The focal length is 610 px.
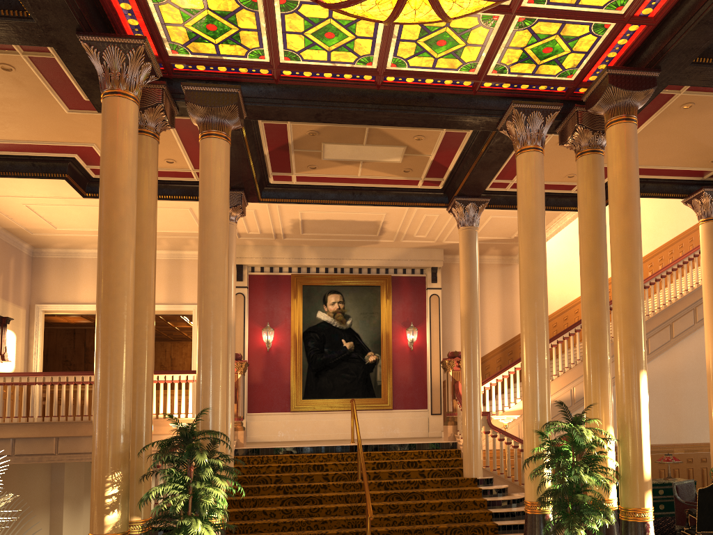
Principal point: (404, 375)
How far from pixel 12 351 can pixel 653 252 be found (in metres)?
16.4

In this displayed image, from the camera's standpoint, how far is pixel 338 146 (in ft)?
30.7

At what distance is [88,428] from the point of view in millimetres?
10906

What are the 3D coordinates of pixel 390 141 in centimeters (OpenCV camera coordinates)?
(-26, -356, 924)

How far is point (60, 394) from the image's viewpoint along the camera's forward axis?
653 inches

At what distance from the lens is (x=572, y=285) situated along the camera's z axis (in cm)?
1658

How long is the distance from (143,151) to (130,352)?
99.3 inches

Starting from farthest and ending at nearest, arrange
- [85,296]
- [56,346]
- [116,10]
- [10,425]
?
[56,346]
[85,296]
[10,425]
[116,10]

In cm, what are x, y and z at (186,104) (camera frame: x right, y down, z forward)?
(-257, -315, 704)

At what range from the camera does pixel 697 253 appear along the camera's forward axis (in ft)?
42.4

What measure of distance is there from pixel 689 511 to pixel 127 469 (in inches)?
271

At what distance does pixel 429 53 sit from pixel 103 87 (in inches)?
140

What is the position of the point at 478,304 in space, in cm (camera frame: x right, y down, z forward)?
(131, -127, 1082)

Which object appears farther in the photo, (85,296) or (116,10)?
(85,296)

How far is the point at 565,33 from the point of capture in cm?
672

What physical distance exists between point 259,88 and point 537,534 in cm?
648

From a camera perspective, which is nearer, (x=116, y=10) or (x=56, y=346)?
(x=116, y=10)

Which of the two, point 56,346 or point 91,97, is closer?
point 91,97

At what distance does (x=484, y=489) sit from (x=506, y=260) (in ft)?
26.5

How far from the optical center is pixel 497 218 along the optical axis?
43.4ft

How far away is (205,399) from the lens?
6.89m

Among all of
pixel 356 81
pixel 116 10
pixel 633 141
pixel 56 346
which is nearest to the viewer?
pixel 116 10

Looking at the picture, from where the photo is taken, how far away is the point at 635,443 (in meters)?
6.73
